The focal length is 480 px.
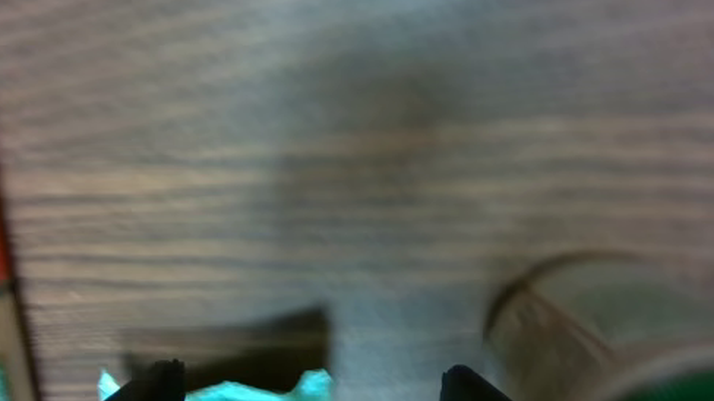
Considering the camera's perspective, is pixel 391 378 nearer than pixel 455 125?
No

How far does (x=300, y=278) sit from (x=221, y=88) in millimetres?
67

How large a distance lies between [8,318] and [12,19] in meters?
0.10

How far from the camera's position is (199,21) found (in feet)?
0.46

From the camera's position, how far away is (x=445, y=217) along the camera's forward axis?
0.15 m

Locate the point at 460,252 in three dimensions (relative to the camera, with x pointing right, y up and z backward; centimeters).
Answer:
(3.3, -1.7, -15.6)

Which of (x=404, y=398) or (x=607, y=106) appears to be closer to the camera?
(x=607, y=106)

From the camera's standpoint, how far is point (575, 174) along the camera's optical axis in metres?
0.15

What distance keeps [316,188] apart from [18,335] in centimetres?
12.3

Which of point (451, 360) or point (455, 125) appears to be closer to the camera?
point (455, 125)

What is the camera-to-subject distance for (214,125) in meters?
0.15

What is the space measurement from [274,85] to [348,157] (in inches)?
1.24

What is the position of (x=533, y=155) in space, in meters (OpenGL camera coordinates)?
(0.053, 0.013, -0.148)

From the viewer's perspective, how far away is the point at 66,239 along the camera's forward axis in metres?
0.16

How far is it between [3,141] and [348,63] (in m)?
0.12

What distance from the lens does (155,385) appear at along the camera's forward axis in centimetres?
7.8

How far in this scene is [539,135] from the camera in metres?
0.15

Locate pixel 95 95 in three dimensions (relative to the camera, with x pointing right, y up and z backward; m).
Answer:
(-0.083, 0.033, -0.145)

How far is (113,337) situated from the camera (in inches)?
6.58

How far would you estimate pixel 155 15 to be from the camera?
0.14 metres

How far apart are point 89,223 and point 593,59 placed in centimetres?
16.6
